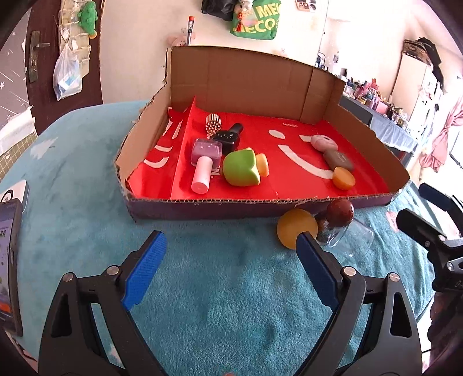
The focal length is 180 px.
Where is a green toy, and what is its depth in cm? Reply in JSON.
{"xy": [243, 169], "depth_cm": 17.3}
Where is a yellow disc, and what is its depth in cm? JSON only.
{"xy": [298, 221], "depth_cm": 14.5}
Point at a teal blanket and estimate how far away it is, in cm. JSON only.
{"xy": [230, 300], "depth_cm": 10.9}
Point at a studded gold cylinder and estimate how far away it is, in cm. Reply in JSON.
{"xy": [213, 119], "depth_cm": 25.8}
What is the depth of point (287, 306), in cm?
10.8
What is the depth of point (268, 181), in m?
0.204
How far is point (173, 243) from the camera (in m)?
0.137
